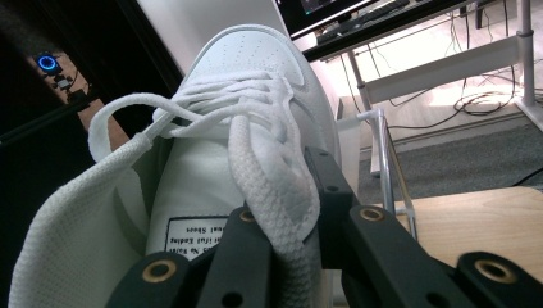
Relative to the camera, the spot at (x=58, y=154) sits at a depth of 1.2 metres.
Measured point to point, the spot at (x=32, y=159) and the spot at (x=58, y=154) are 0.1 metres apart.
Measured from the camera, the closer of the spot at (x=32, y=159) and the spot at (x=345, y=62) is the spot at (x=32, y=159).
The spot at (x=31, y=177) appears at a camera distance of 1.1 metres.
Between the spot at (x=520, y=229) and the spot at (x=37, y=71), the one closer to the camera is the spot at (x=520, y=229).
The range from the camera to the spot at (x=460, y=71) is 1.4 metres.
